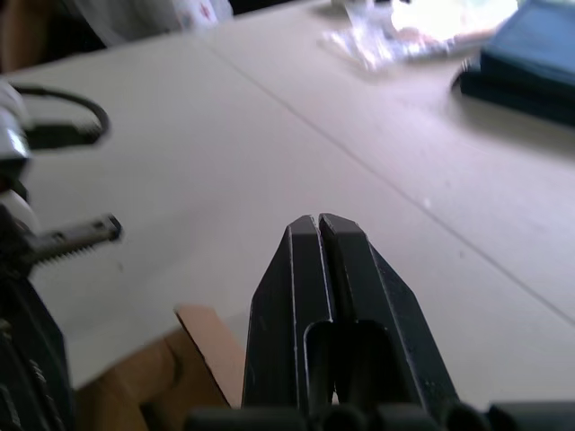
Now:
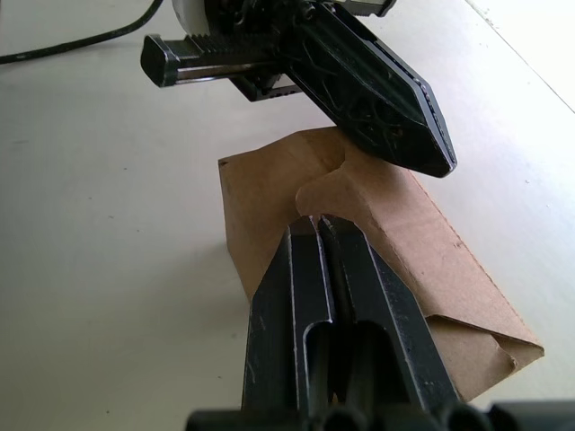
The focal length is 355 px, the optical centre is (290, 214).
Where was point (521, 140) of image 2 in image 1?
[375, 222]
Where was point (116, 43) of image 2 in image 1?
out of view
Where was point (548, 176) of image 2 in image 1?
[404, 253]
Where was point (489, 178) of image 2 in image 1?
hidden
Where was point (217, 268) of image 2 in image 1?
out of view
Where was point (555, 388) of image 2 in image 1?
out of view
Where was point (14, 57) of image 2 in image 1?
out of view
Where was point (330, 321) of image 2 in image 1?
on the gripper
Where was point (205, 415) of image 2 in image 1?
on the gripper
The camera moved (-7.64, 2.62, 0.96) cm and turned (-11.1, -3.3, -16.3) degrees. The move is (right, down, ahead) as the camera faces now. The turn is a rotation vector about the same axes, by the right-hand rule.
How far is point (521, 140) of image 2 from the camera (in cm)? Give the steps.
Match in image 1: (375, 222)
Lens distortion: small
Corrected for the turn = (375, 222) rotated by (11.1, 3.3, 16.3) degrees = (402, 180)
Shift in x = 402 − 521 = -119 px
Pixels from centre = 402 − 290 = 112 px
Depth = (focal length × move right − pixels from centre × move ahead) / shift = (355 × (-7.64) − 112 × 0.96) / (-119) = (-2712.2 − 107.52) / (-119) = -2819.72 / (-119) = 23.7 cm
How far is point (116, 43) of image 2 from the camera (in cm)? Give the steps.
Match in image 1: out of view, so can't triangulate
Estimated depth ≈ 24.9 cm
